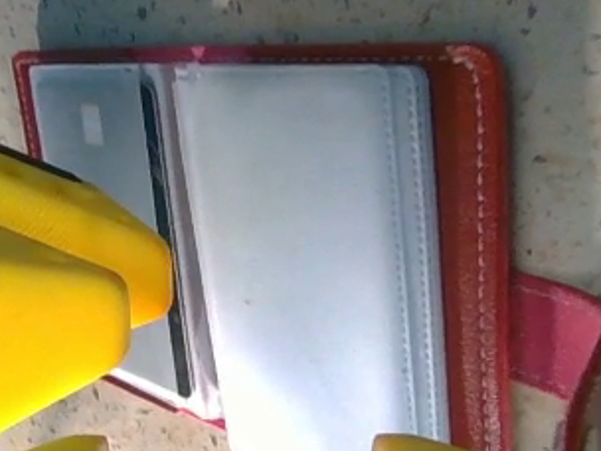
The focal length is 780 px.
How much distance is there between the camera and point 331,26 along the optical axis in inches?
6.01

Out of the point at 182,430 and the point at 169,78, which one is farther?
the point at 182,430

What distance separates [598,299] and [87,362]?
8.3 cm

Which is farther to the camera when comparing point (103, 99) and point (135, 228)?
point (103, 99)

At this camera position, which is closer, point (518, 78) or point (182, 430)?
point (518, 78)

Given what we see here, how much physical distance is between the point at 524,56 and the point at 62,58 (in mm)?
136

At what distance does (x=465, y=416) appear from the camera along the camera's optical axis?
0.499 feet

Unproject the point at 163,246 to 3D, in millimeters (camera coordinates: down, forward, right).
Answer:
(4, 153, -27)

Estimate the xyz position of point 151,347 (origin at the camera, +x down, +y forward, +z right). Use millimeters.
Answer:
(33, 212, -41)

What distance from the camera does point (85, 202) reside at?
0.510 ft

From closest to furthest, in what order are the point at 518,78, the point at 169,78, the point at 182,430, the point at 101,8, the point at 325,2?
the point at 518,78 → the point at 325,2 → the point at 169,78 → the point at 101,8 → the point at 182,430

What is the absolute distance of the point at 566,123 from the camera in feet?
0.418

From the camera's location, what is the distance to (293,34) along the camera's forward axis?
0.524 ft

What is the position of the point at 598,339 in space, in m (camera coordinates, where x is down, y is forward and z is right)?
(0.018, 0.131, 0.048)

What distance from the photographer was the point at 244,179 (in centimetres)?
16.8

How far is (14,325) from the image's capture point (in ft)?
0.358

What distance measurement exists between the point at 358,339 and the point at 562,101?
0.203 ft

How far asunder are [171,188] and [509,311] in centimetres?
8.6

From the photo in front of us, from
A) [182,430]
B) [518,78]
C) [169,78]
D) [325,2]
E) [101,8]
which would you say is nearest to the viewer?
[518,78]

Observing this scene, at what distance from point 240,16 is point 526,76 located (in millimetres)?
67

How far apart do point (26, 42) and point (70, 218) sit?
0.345 ft

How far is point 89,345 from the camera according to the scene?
0.119 m

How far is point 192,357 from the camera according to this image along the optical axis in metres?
0.202
